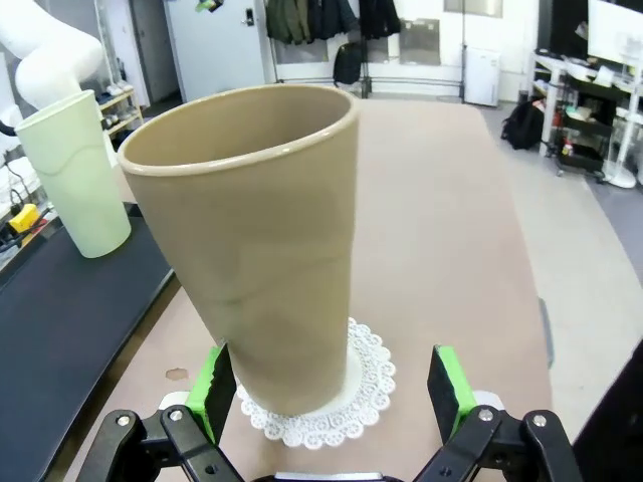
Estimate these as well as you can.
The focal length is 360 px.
Input: How far from the point at (30,250) is the point at (231,346)? [inches] Digits only.
Output: 15.3
Input: Guess how far the point at (328,22) is from the lens. [inches] Digits only.
Output: 117.5
Input: Okay, the point at (401,205) versus the point at (231,346): which one's closer to the camera?
Output: point at (231,346)
Input: Which one is farther, camera-wise: the point at (65,37) or the point at (129,255)?
Output: point at (65,37)
Input: Tell me: the point at (30,250) or the point at (284,339), which is nearer the camera?
Output: point at (284,339)
Input: If I drew a straight line from the point at (129,255) to the point at (65,37), how long would it be? [inches] Digits only.
Output: 22.0
